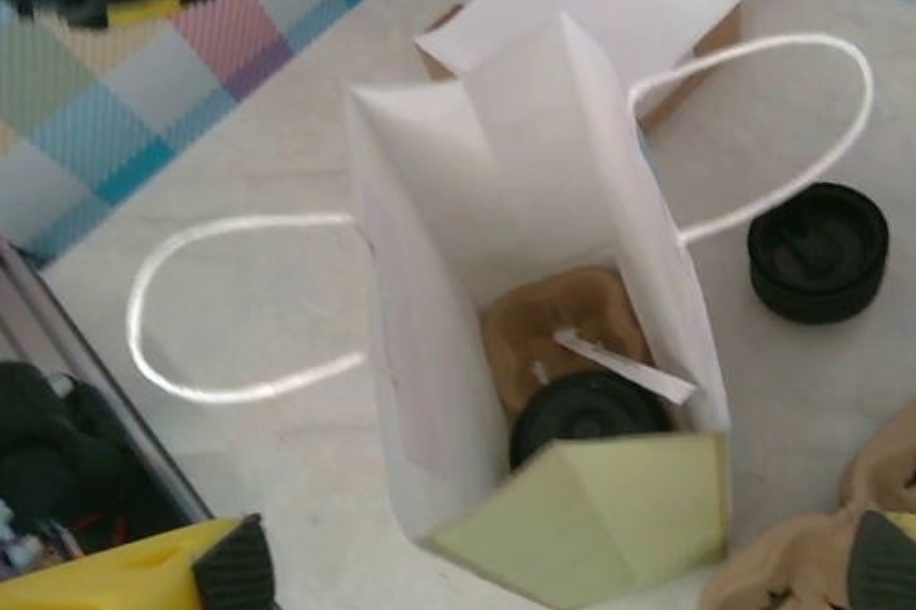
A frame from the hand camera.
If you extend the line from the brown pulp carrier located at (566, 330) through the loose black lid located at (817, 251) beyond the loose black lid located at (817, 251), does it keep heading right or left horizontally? right
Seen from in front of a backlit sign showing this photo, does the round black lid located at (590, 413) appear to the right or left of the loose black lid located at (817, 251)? left
